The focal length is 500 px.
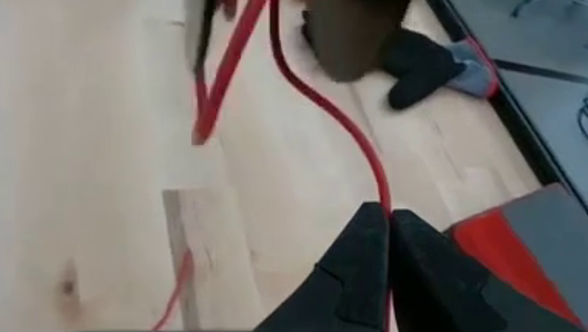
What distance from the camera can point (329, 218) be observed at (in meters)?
0.338

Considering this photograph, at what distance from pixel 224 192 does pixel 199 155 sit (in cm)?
3.1

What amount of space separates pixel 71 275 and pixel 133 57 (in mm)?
162

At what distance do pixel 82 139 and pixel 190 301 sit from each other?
114 millimetres

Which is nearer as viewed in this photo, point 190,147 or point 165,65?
point 190,147

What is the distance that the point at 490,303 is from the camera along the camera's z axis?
64 mm

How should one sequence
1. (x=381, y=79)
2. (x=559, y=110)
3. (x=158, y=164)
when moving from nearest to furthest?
1. (x=158, y=164)
2. (x=381, y=79)
3. (x=559, y=110)

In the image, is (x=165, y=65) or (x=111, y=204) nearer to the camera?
(x=111, y=204)

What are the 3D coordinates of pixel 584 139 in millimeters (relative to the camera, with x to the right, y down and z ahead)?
(1360, -121, 2215)

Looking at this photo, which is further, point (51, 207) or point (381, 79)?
point (381, 79)

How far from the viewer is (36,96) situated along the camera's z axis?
30.6 cm

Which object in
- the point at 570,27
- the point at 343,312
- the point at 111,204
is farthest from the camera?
the point at 570,27

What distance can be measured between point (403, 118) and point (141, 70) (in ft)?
0.728

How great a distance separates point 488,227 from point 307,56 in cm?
20.8

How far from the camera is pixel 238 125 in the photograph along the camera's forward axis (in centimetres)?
35.5

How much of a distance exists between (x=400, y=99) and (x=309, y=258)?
0.192 meters

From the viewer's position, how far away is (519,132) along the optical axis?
491 mm

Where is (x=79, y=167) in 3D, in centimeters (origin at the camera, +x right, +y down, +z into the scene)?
(-11.8, 0.0, 29.0)

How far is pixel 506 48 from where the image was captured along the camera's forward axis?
2.451 meters

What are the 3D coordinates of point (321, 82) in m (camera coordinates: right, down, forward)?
(0.024, -0.071, 0.420)

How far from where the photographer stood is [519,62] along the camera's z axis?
7.918ft

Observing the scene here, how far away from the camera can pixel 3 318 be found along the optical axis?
0.767 feet

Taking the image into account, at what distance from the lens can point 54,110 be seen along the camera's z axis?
0.306 metres
